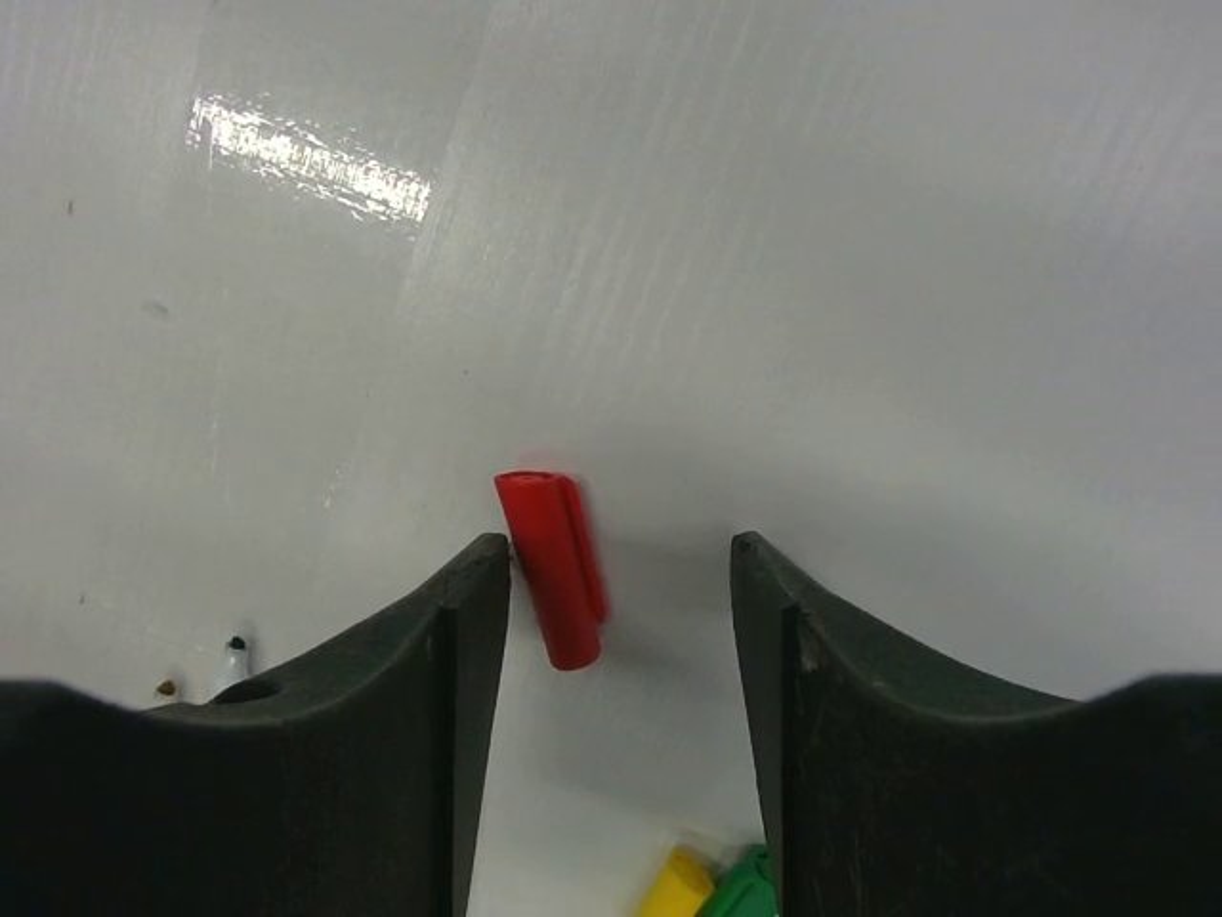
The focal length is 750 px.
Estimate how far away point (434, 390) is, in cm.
14.8
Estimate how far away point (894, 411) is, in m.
0.143
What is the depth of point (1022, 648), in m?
0.154
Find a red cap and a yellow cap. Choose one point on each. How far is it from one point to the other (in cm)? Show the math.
Red cap: pixel (545, 514), depth ≈ 14.4 cm
Yellow cap: pixel (684, 887), depth ≈ 16.4 cm
Difference in the image plane ≈ 8.8 cm
Depth difference = 16.4 - 14.4 = 2.0 cm
Straight-line distance = √(difference in the image plane² + depth difference²) = √(8.8² + 2.0²) = 9.0 cm
